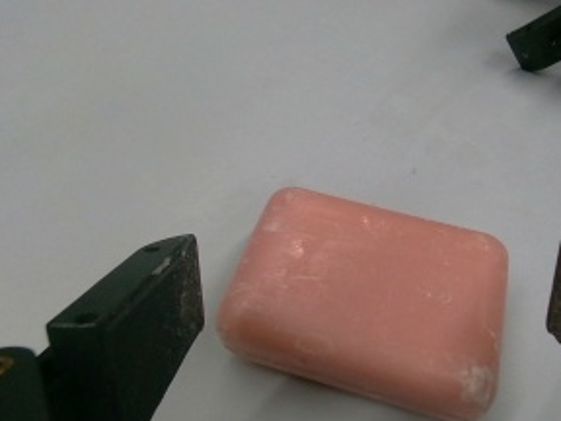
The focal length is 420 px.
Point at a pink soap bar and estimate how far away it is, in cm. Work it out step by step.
Position in the image: (363, 306)
Endpoints: (237, 269), (498, 334)
Size in pixels = √((498 − 237)² + (334 − 269)²) = 269 px
Actual size ≈ 7.4 cm
Distance = focal length × actual size ÷ size in pixels = 420 × 7.4 ÷ 269 = 11.6 cm
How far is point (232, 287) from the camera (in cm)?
11.9
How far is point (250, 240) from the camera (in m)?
0.128
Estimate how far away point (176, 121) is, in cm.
19.1
